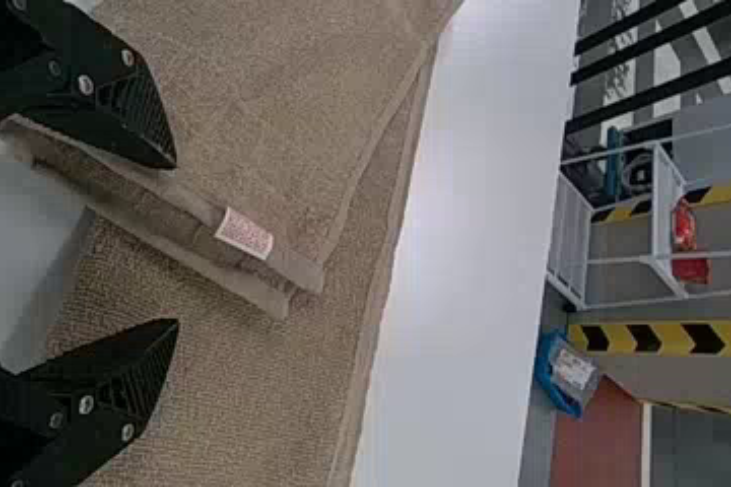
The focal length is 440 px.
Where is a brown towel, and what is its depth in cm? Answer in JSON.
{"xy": [254, 427], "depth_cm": 21.5}
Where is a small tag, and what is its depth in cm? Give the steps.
Location: (240, 232)
Opposite edges: (222, 222), (271, 246)
Size in the image = sqrt((271 - 222)**2 + (246 - 222)**2) = 55 px
Actual size ~ 2.7 cm
Distance = focal length * actual size / size in the image = 440 * 2.7 / 55 = 21.6 cm
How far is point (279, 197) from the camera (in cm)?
24.0
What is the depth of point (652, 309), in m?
1.784
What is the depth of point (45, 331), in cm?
17.6
